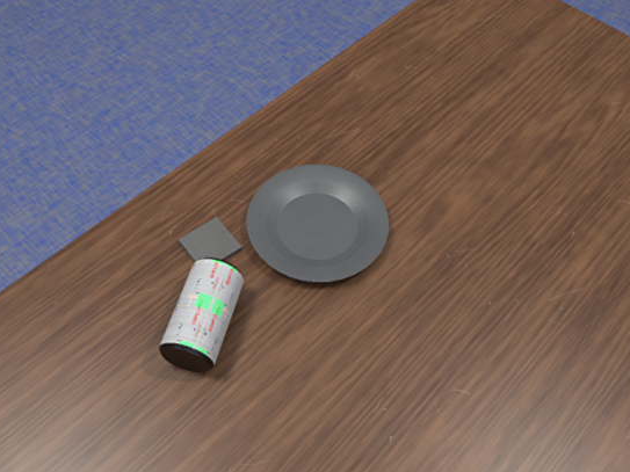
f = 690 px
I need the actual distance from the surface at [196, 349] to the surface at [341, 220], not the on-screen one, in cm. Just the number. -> 28.1
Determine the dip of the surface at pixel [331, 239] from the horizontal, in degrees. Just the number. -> 0
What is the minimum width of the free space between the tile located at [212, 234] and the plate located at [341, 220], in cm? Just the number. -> 1.6
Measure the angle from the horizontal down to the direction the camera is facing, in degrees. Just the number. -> 57
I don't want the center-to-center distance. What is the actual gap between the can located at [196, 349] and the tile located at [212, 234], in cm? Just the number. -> 1.2
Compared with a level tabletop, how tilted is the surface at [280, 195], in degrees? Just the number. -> 20
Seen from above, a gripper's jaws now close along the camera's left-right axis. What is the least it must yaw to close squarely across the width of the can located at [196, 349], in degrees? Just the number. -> 11
